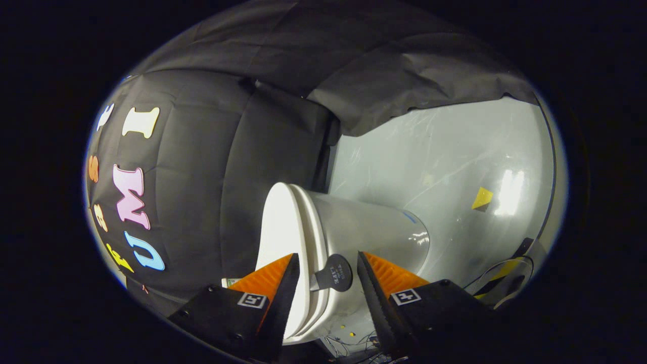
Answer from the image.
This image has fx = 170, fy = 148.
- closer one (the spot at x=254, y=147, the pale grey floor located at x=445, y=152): the pale grey floor located at x=445, y=152
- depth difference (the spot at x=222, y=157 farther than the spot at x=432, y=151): 15.1 centimetres
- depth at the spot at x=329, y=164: 89.5 centimetres
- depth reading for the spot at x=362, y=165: 67.5 centimetres
